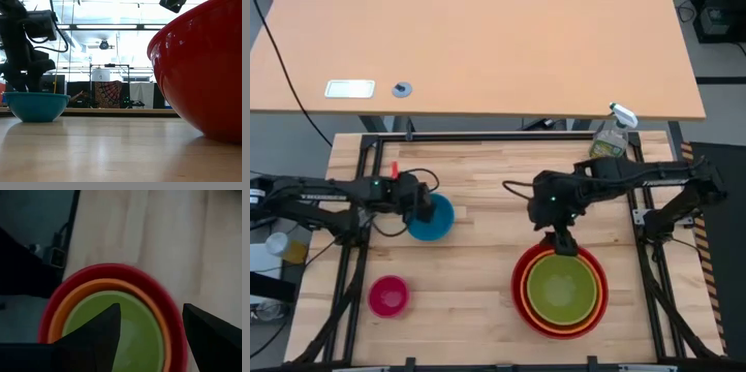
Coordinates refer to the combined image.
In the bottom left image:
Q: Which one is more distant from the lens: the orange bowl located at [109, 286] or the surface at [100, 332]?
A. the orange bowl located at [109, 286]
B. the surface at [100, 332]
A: A
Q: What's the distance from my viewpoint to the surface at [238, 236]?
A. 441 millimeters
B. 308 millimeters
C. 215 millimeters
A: B
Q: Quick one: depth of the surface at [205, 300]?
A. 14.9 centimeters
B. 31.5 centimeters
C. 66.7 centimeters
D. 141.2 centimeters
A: B
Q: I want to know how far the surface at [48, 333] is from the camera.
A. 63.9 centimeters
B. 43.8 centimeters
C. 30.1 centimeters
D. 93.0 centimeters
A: C
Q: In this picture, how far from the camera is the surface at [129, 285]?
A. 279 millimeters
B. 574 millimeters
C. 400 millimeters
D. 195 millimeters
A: A
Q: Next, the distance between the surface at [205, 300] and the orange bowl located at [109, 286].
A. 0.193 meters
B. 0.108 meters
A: A
